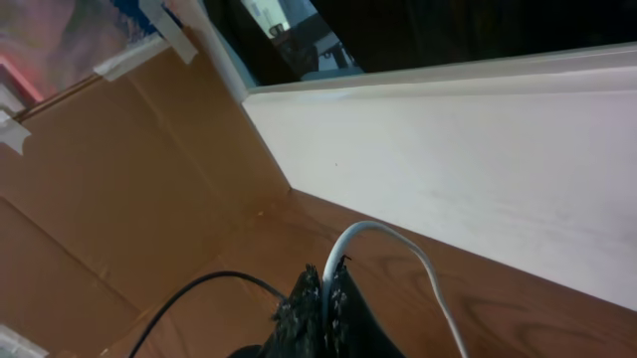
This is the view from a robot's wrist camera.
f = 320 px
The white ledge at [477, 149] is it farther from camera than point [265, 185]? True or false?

false

